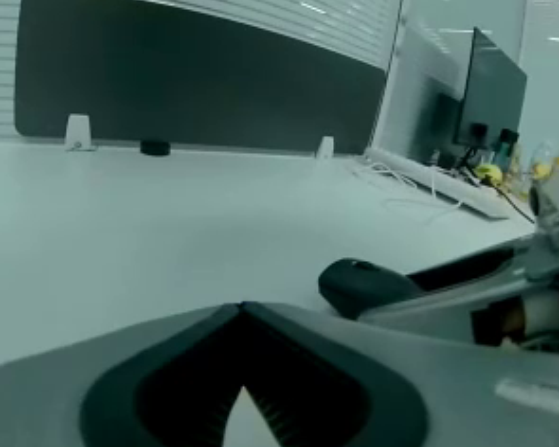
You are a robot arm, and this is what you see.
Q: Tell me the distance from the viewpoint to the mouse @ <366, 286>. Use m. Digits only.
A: 0.20
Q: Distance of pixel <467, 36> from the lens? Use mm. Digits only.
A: 891
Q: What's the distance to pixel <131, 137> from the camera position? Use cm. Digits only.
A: 42
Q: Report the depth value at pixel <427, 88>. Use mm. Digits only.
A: 865
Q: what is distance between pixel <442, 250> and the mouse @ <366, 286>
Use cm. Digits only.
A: 23
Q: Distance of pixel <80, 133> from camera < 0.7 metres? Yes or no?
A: yes
